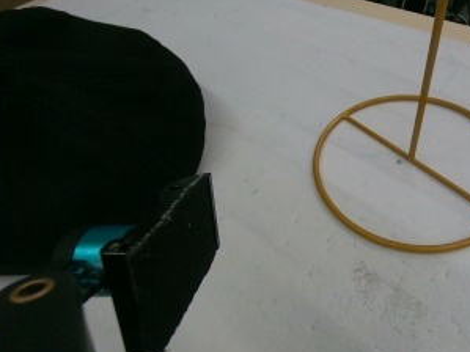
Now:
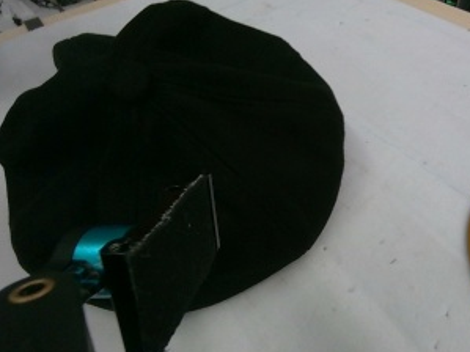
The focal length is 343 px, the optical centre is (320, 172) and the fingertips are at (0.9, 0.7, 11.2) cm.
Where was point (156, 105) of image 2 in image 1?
[6, 88]
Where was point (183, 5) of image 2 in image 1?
[35, 11]
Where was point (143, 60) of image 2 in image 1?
out of view
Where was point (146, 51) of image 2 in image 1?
out of view
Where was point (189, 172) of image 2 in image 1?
[50, 142]
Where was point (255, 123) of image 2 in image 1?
[108, 95]
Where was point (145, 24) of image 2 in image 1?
out of view
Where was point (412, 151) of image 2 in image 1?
[273, 108]
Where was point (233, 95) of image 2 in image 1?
[83, 74]
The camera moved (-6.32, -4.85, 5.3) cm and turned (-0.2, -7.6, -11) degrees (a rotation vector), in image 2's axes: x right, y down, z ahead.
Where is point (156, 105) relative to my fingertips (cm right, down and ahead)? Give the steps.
Same point in image 1: (6, 88)
Lens distortion: small
Corrected for the turn = (6, 88) rotated by (0.2, 7.6, 11) degrees = (99, 46)
Disparity in y = 46 − 105 = -59 px
Pixels from centre = 46 − 172 = -126 px
Depth = (focal length × move down − pixels from centre × move ahead) / disparity = (343 × (-4.85) − (-126) × 5.3) / (-59) = (-1663.55 − (-667.8)) / (-59) = -995.75 / (-59) = 16.9 cm
Right of the camera = (x − centre x) × depth / focal length = (156 − 320) × 16.9 / 343 = -8.1 cm
Down from the camera = (y − centre y) × depth / focal length = (105 − 172) × 16.9 / 343 = -3.3 cm
Offset = (right, down, depth) − fingertips = (-8.1, -3.3, 16.9) − (0.9, 0.7, 11.2) = (-9.0, -4.0, 5.7) cm
Would closing now pinch that exact spot? no
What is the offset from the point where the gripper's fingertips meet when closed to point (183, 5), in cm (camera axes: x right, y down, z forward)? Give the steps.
Same point in image 1: (35, 11)
Lens distortion: small
Corrected for the turn = (35, 11) rotated by (0.2, 7.6, 11) degrees = (136, -19)
Disparity in x = 136 − 183 = -47 px
Pixels from centre = 136 − 320 = -184 px
Depth = (focal length × move right − pixels from centre × move ahead) / disparity = (343 × (-6.32) − (-184) × 5.3) / (-47) = (-2167.76 − (-975.2)) / (-47) = -1192.56 / (-47) = 25.4 cm
Right of the camera = (x − centre x) × depth / focal length = (183 − 320) × 25.4 / 343 = -10.1 cm
Down from the camera = (y − centre y) × depth / focal length = (5 − 172) × 25.4 / 343 = -12.4 cm
Offset = (right, down, depth) − fingertips = (-10.1, -12.4, 25.4) − (0.9, 0.7, 11.2) = (-11.0, -13.1, 14.2) cm
Would closing now pinch that exact spot? no
